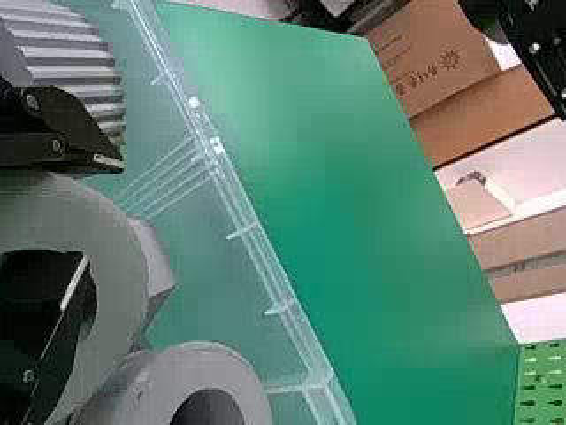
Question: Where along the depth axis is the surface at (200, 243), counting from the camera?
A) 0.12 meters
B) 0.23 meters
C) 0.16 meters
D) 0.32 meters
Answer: B) 0.23 meters

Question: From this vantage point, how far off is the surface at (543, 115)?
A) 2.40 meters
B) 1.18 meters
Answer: A) 2.40 meters

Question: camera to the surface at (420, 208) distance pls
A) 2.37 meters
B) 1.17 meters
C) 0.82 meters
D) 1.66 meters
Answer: C) 0.82 meters

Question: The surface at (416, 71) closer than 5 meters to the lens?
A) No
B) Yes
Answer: B) Yes

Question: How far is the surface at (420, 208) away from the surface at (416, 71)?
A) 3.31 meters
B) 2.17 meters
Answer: B) 2.17 meters

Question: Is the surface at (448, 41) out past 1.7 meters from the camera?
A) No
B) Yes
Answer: B) Yes

